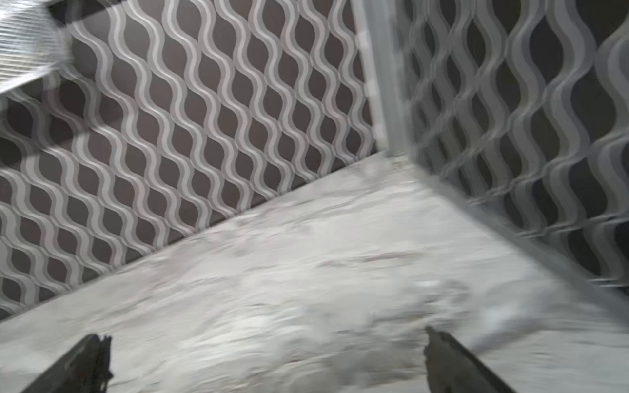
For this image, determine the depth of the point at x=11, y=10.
29.0 cm.
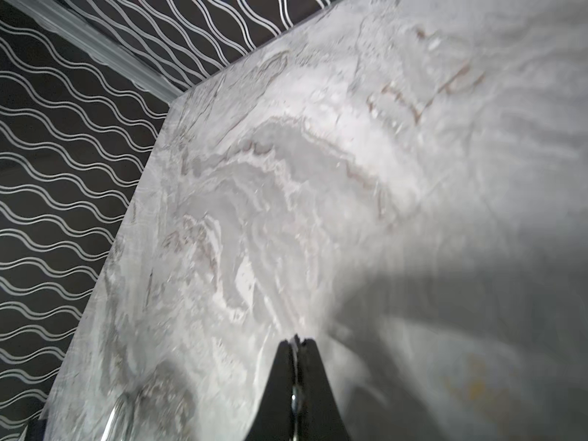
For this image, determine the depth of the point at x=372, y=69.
15.1 cm.
